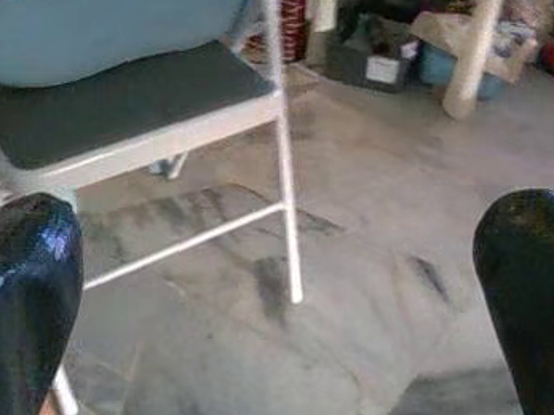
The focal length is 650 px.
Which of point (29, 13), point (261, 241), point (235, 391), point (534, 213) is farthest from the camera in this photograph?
point (261, 241)

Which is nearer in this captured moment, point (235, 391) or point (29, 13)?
point (29, 13)

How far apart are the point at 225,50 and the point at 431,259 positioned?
0.554 m

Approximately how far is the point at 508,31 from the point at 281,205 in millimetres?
854

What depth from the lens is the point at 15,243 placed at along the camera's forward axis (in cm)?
7.6

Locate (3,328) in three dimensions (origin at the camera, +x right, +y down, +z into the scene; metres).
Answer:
(-0.030, 0.013, 0.070)

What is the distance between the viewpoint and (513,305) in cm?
9.4

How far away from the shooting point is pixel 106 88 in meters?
0.825

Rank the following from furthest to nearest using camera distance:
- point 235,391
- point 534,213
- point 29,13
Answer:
point 235,391
point 29,13
point 534,213

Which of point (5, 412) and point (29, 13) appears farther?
point (29, 13)

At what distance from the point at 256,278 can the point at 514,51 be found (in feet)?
2.889

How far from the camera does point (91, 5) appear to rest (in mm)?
711

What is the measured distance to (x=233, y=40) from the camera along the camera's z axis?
3.081 feet

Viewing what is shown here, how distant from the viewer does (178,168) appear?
1346 mm

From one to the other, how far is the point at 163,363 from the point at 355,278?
37.2cm

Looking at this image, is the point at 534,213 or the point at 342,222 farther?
the point at 342,222

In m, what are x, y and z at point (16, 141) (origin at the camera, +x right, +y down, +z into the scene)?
(-0.302, -0.077, 0.726)

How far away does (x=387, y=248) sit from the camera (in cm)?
121.9

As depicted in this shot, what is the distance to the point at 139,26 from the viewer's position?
0.801 meters

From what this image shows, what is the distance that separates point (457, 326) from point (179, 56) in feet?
2.035

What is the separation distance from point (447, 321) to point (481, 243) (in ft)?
3.383

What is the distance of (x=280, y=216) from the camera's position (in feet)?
4.173

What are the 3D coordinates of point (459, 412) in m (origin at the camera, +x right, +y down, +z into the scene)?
(0.262, 0.298, 0.957)
